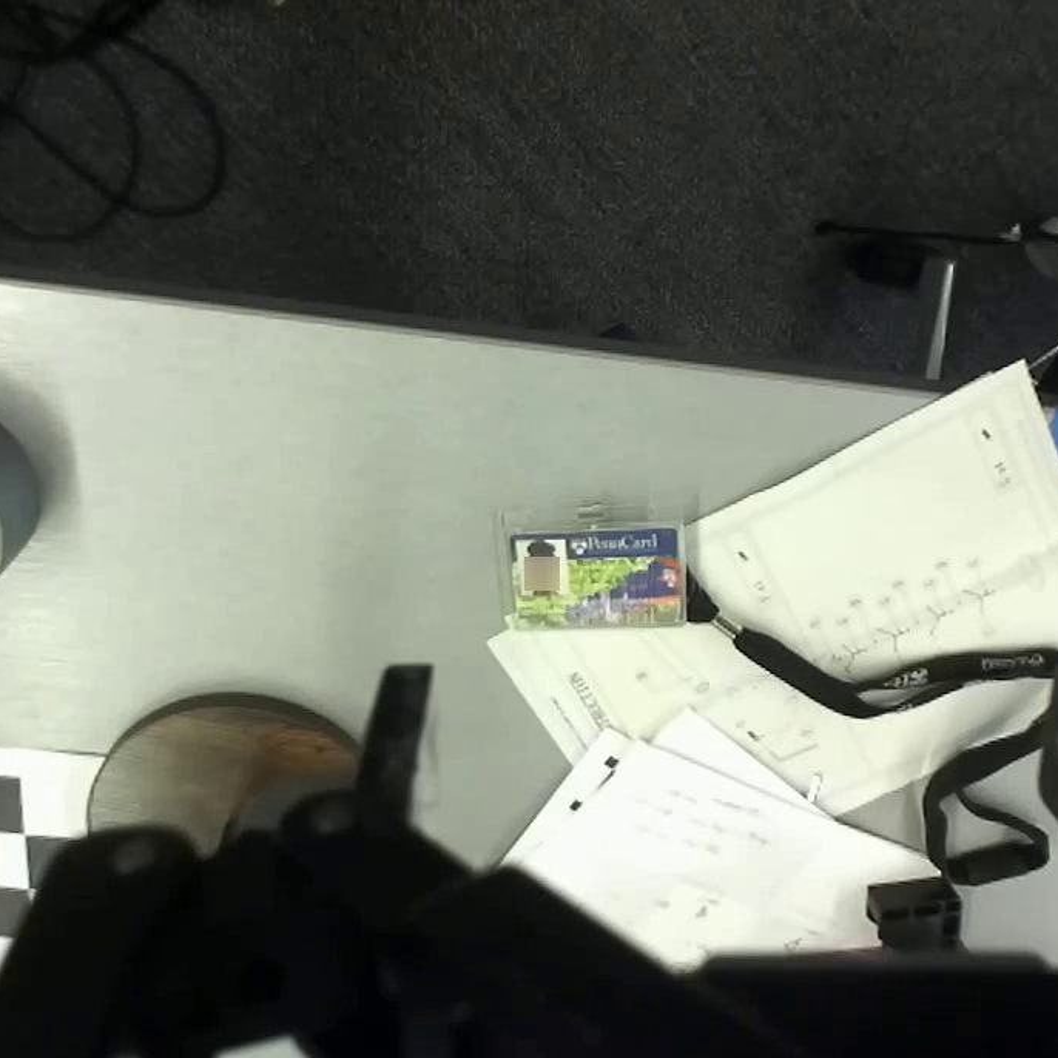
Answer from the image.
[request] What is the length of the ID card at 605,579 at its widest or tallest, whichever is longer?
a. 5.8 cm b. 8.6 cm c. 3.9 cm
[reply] b
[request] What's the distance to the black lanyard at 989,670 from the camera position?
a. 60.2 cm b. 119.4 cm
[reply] a
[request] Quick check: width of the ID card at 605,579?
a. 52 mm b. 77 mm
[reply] a
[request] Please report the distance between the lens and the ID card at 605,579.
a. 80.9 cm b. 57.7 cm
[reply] b
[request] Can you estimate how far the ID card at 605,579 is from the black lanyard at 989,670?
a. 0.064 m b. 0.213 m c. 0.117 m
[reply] b
